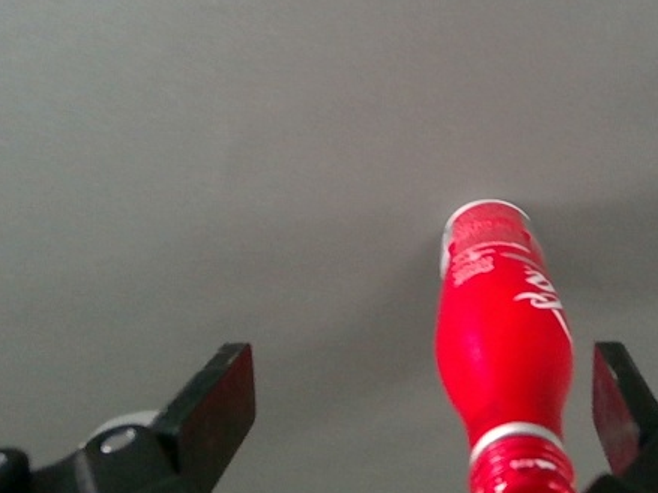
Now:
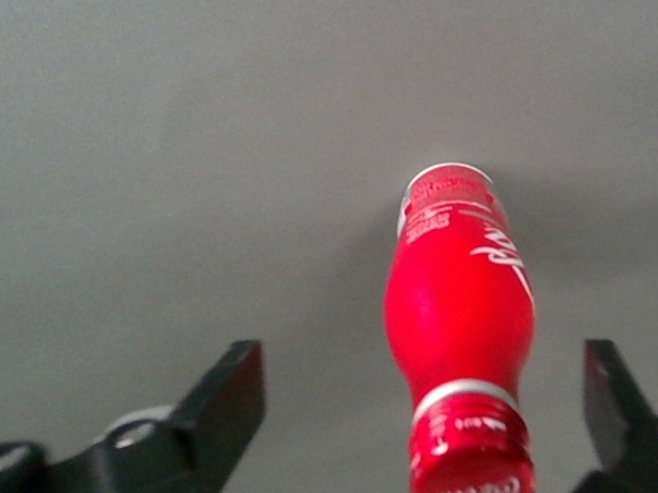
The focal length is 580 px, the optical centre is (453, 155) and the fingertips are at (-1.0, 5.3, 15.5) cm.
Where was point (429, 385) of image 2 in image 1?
[485, 427]
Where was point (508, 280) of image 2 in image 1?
[549, 324]
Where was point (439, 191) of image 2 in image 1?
[481, 230]
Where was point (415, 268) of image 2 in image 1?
[464, 312]
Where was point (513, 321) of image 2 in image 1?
[555, 364]
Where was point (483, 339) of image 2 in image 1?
[529, 383]
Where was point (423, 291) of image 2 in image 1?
[472, 335]
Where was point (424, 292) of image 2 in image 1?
[474, 337]
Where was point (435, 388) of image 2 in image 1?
[490, 430]
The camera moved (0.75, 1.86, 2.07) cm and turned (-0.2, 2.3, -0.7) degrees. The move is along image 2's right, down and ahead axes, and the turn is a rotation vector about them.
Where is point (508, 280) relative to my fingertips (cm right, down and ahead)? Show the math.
Same point in image 1: (549, 324)
Lens distortion: small
With the camera's turn undone = (549, 324) rotated by (0.2, -2.3, 0.7) degrees = (523, 322)
Disparity in y = 322 - 280 = 42 px
Pixels from centre = 322 - 155 = 167 px
Depth = (focal length × move down - pixels from centre × move ahead) / disparity = (580 × 1.86 - 167 × 2.07) / 42 = (1078.8 - 345.69) / 42 = 733.11 / 42 = 17.5 cm
Right of the camera = (x - centre x) × depth / focal length = (508 - 453) × 17.5 / 580 = 1.7 cm
Down from the camera = (y - centre y) × depth / focal length = (280 - 155) × 17.5 / 580 = 3.8 cm
From the fingertips = (right, down, depth) - fingertips = (1.7, 3.8, 17.5) - (-1.0, 5.3, 15.5) = (2.7, -1.5, 2.0) cm
Between the fingers? no
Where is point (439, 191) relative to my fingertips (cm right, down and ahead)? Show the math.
Same point in image 1: (481, 230)
Lens distortion: small
With the camera's turn undone = (481, 230) rotated by (0.2, -2.3, 0.7) degrees = (457, 228)
Disparity in y = 228 - 191 = 37 px
Pixels from centre = 228 - 155 = 73 px
Depth = (focal length × move down - pixels from centre × move ahead) / disparity = (580 × 1.86 - 73 × 2.07) / 37 = (1078.8 - 151.11) / 37 = 927.69 / 37 = 25.1 cm
Right of the camera = (x - centre x) × depth / focal length = (439 - 453) × 25.1 / 580 = -0.6 cm
Down from the camera = (y - centre y) × depth / focal length = (191 - 155) × 25.1 / 580 = 1.6 cm
From the fingertips = (right, down, depth) - fingertips = (-0.6, 1.6, 25.1) - (-1.0, 5.3, 15.5) = (0.4, -3.7, 9.6) cm
Between the fingers? no
